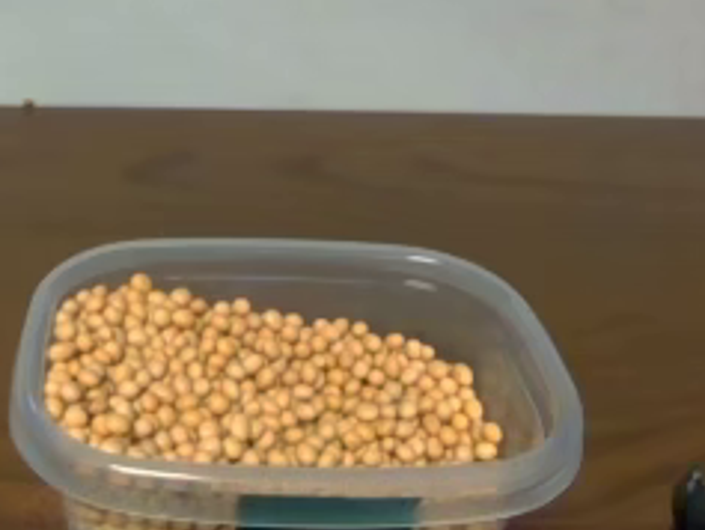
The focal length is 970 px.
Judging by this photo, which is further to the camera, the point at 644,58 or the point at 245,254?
the point at 644,58

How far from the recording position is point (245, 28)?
1.949ft

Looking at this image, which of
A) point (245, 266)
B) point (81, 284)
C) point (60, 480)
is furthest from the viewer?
point (245, 266)

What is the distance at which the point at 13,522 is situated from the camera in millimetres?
306

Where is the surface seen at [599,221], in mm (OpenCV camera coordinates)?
(126, -23, 544)

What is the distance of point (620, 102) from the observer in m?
0.680

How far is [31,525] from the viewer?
0.306m

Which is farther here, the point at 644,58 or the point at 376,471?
the point at 644,58

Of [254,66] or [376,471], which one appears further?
[254,66]

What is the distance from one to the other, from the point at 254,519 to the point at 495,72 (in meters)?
0.460

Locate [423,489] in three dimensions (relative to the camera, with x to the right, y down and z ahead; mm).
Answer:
(16, 56, 250)

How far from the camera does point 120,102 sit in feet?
1.971

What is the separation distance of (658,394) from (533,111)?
0.955 feet

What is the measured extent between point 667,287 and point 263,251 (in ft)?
0.791

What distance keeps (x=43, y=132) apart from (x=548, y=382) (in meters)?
0.376

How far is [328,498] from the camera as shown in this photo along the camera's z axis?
0.244m

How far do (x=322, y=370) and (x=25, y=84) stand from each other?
1.175ft

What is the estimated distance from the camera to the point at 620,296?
0.481m

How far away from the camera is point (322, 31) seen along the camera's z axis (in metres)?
0.607

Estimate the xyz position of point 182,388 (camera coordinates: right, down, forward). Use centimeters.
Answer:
(-5.1, 3.7, 28.4)

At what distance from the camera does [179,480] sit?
9.35 inches

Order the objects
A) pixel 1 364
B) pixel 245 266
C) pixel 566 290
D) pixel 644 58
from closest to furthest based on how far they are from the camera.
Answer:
1. pixel 245 266
2. pixel 1 364
3. pixel 566 290
4. pixel 644 58

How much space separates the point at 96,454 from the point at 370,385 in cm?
10.6
